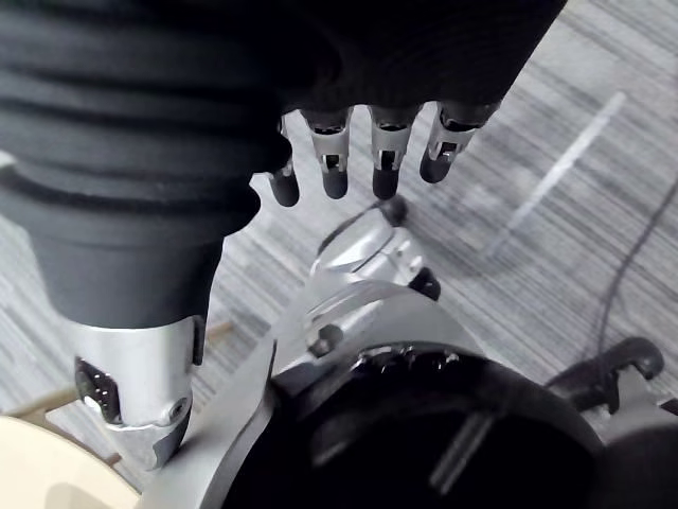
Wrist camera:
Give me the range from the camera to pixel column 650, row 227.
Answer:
~47.0 cm
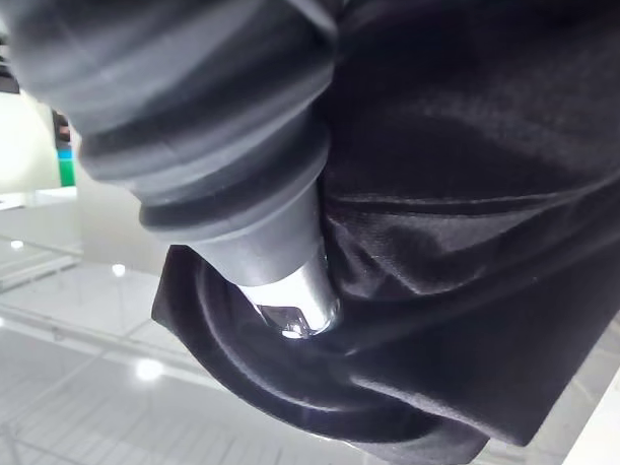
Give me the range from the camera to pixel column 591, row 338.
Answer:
~10.0 cm
